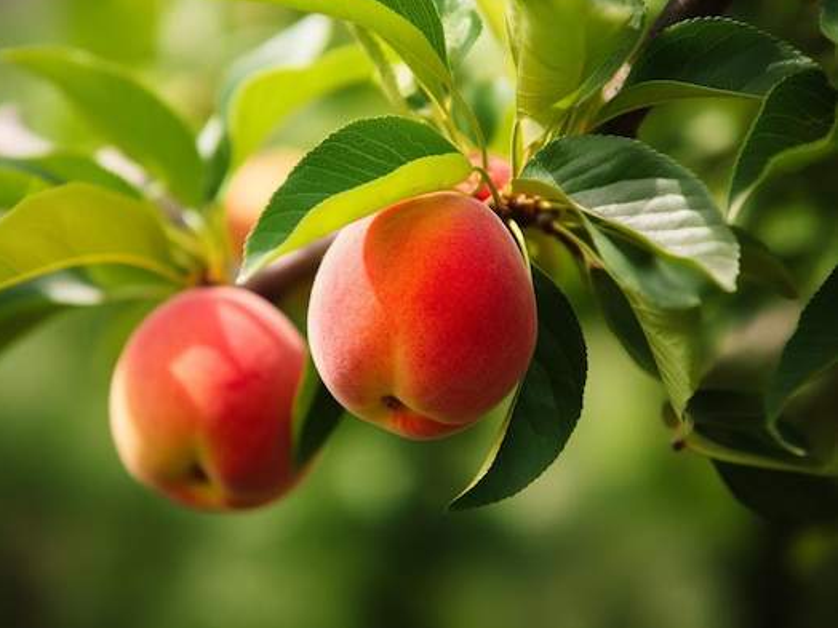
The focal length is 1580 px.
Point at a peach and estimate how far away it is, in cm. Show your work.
Location: (422, 315)
Edges: (384, 427), (461, 194)
Size in pixels = √((461 − 384)² + (427 − 194)²) = 245 px
True size ≈ 6.8 cm
Distance from the camera = focal length × true size / size in pixels = 1580 × 6.8 / 245 = 43.9 cm
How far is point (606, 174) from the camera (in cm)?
42.2
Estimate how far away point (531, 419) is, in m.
0.464
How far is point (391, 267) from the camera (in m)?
0.438
